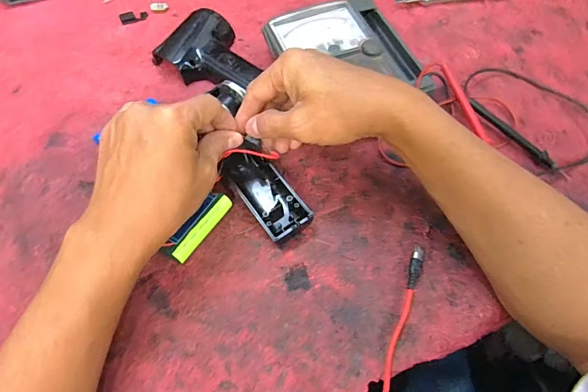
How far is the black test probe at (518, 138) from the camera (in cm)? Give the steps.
Edges: (470, 99), (558, 172)
Real size: about 10.8 cm
Size in the image = sqrt((558 - 470)^2 + (172 - 99)^2) = 114 px
Focal length: about 390 px
Distance from the camera = focal length * real size / size in the image = 390 * 10.8 / 114 = 36.9 cm
